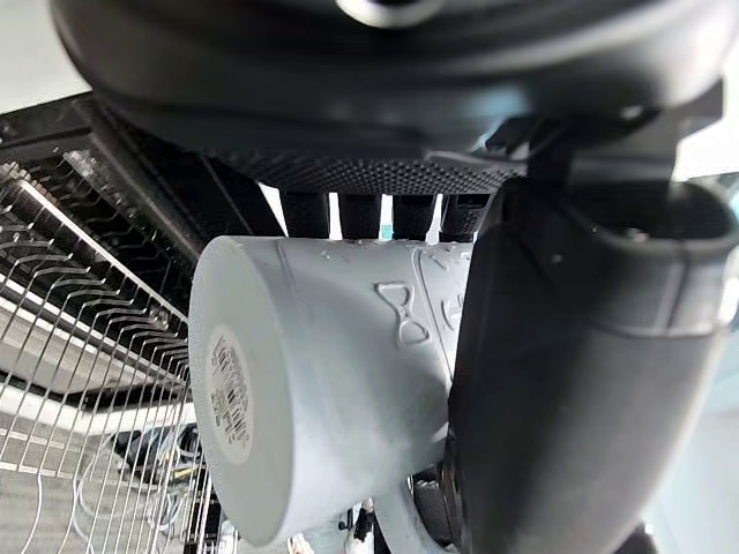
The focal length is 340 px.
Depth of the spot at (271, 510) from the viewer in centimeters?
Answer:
7.1 cm.
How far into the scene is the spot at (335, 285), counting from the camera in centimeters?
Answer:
7.4 cm.
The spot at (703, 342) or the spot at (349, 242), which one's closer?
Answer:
The spot at (703, 342).
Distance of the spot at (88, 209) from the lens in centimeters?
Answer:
31.4 cm.
